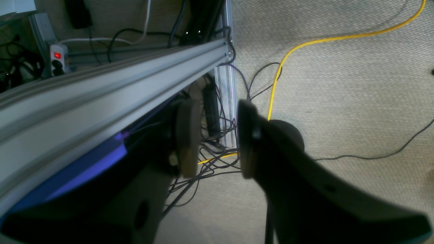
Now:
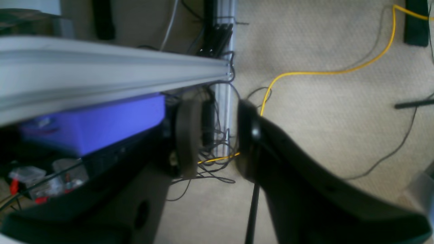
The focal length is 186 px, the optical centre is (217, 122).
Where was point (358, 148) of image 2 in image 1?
[392, 123]
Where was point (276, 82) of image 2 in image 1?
[287, 56]
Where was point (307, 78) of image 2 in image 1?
[327, 45]
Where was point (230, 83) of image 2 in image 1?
[231, 64]
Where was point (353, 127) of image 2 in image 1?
[387, 100]
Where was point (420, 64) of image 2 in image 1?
out of view
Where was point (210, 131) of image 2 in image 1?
[215, 120]
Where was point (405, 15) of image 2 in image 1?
out of view
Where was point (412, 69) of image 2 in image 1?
out of view
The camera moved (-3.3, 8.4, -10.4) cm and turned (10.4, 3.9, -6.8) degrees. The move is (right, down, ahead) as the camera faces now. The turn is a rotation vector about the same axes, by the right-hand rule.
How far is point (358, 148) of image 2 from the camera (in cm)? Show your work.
Same point in image 1: (392, 123)
Lens distortion: small
Without the rotation = (392, 123) rotated by (-10.4, -3.9, 6.8) degrees = (371, 176)
Disparity in y = 176 − 148 = 28 px
Pixels from centre = 176 − 122 = 54 px
Depth = (focal length × move down − pixels from centre × move ahead) / disparity = (186 × 8.4 − 54 × (-10.4)) / 28 = (1562.4 − (-561.6)) / 28 = 2124 / 28 = 75.9 cm
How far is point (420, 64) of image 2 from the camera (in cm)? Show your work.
Same point in image 1: out of view, so can't triangulate
Depth ≈ 63.6 cm
